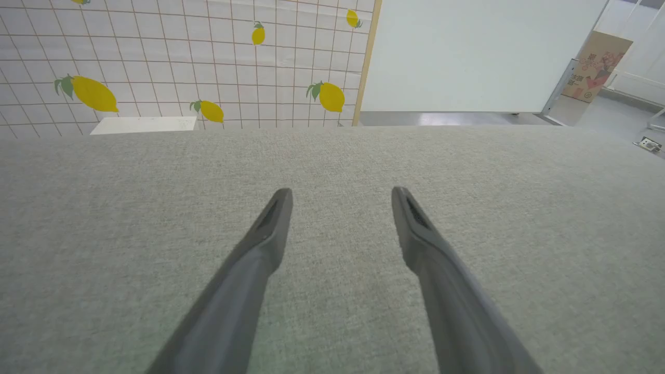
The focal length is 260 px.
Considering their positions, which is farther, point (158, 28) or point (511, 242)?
point (158, 28)

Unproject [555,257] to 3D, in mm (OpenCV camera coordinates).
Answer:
(129, 47, 143)

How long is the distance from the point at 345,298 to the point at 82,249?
0.398ft

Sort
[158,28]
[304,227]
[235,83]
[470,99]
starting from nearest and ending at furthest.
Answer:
[304,227], [158,28], [235,83], [470,99]

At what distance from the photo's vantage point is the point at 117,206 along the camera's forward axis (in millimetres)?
135

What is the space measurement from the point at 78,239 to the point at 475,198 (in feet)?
0.762

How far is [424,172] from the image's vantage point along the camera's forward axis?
7.98 inches

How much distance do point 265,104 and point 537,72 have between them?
132.8 centimetres

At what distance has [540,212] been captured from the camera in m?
0.178

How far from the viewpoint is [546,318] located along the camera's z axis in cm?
11.1

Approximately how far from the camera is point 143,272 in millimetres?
107

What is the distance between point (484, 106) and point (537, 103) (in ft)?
1.231

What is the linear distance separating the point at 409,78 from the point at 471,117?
1.561ft

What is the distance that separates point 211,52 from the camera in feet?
2.011

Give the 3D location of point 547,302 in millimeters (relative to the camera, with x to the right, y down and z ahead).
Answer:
(104, 60, 118)

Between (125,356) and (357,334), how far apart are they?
0.081 metres

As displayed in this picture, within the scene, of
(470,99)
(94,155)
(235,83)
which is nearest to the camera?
(94,155)

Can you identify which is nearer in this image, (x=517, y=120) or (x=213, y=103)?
(x=213, y=103)

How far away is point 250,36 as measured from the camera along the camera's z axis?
0.618 metres

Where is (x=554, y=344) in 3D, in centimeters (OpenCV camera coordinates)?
(9.5, 7.1, 10.2)

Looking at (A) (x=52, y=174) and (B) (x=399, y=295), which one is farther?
(A) (x=52, y=174)

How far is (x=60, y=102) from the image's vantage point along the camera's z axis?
581mm

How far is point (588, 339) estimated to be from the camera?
0.105 m
